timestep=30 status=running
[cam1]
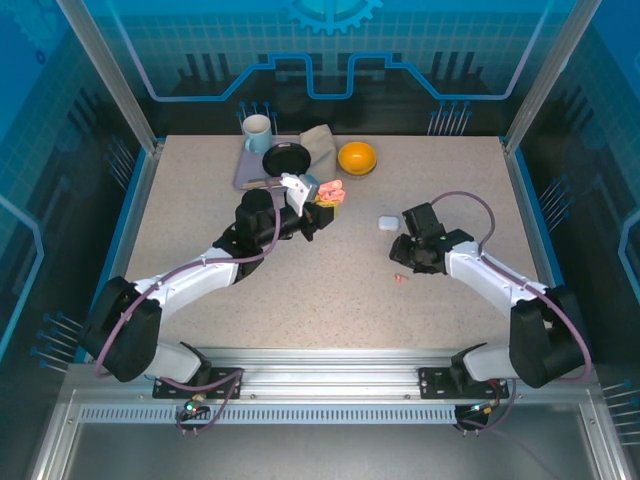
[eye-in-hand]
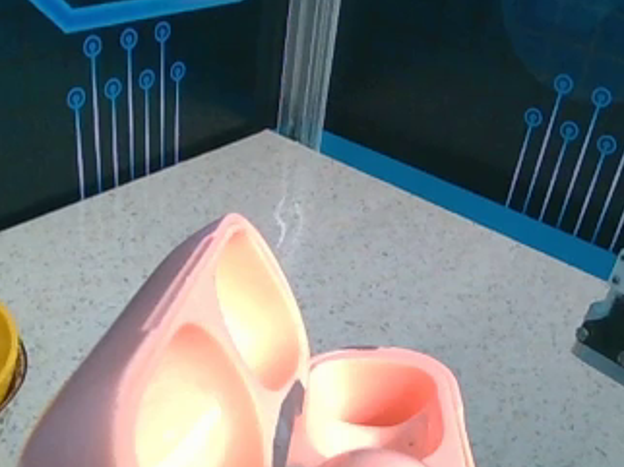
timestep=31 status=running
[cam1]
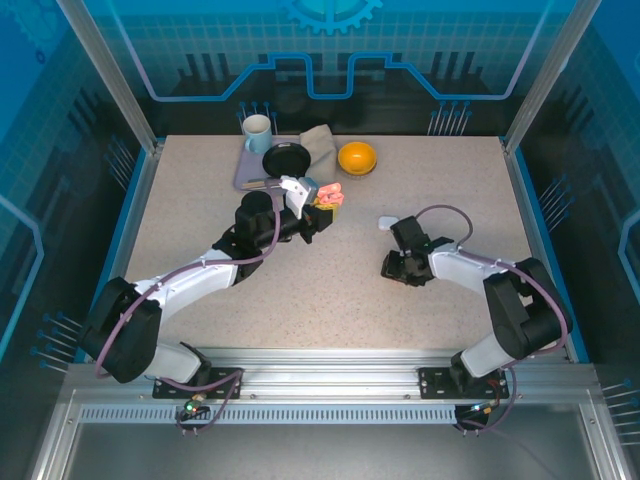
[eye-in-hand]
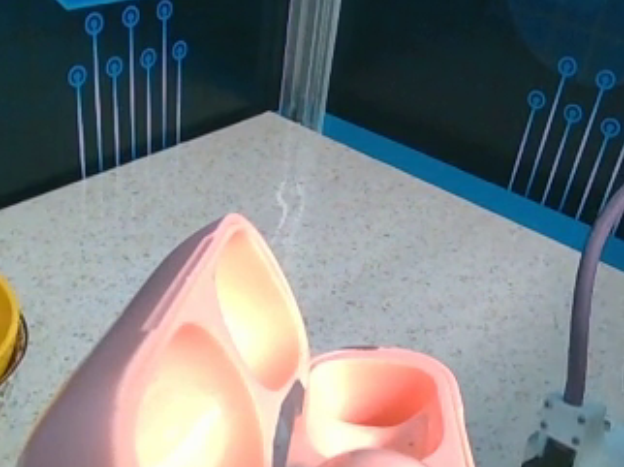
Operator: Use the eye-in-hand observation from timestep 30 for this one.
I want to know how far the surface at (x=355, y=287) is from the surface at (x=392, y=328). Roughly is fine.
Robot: Approximately 53 millimetres.
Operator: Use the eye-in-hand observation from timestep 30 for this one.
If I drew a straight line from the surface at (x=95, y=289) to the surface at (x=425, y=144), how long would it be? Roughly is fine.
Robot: Approximately 384 millimetres.
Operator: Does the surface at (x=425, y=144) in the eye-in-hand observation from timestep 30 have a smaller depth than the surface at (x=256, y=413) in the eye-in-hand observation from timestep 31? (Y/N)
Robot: N.
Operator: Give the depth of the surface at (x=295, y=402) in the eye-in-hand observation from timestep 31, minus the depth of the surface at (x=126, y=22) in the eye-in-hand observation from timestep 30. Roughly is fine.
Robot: -545 millimetres.
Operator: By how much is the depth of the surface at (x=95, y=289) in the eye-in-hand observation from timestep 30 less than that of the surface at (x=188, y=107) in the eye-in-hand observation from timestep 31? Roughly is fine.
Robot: 182 millimetres.
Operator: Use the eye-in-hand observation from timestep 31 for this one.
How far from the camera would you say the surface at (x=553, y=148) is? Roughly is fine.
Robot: Approximately 703 millimetres.
